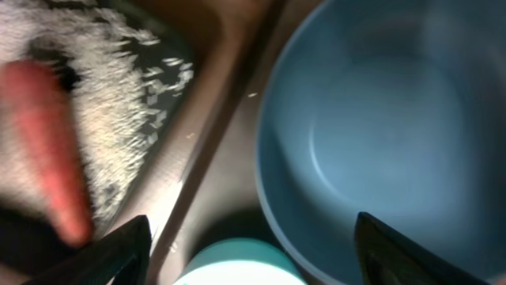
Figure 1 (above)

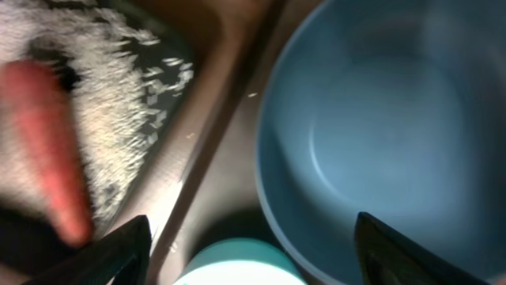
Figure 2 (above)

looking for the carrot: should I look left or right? Left
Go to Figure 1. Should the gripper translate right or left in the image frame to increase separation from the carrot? Right
